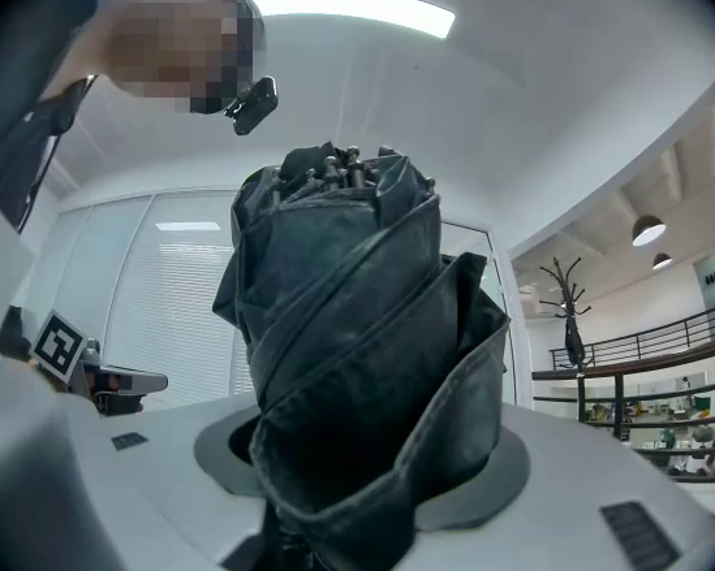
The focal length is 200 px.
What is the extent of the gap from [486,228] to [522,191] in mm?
485

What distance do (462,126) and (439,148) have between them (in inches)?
13.88

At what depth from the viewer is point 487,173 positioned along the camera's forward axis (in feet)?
5.785

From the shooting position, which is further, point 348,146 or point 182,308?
point 348,146

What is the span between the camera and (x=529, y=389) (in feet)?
3.639

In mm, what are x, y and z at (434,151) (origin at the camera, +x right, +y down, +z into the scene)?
(822, -1464, 1828)

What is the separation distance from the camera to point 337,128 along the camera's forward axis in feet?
4.740

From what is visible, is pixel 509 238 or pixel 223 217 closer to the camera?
pixel 223 217

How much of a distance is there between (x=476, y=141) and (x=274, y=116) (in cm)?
214.7

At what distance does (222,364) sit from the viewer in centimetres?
88.7

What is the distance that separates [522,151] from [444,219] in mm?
1086

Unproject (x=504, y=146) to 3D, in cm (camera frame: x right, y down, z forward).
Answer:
(148.4, -143.9, 148.0)

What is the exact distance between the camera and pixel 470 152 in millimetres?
1832

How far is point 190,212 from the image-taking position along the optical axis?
3.758 feet

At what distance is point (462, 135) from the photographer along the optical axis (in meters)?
1.684

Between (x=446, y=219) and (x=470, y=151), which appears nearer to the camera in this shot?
(x=446, y=219)

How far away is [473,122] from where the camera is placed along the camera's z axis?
154.0cm
